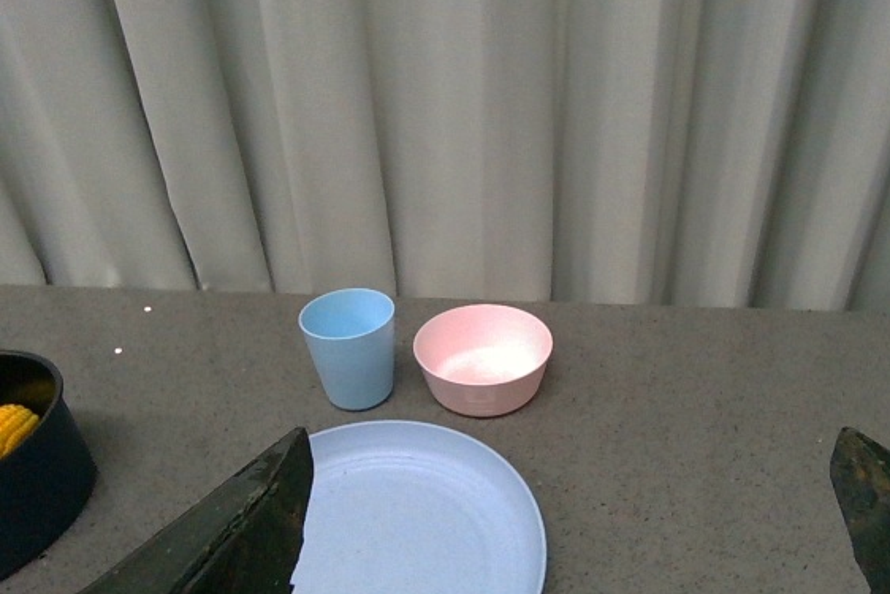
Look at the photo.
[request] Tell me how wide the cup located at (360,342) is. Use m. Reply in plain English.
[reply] To grasp the cup located at (360,342), the gripper must open about 0.066 meters.
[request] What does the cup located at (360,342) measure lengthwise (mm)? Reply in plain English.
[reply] End to end, the cup located at (360,342) spans about 103 millimeters.
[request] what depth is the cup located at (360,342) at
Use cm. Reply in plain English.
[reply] The range from the camera to the cup located at (360,342) is 49.3 centimeters.
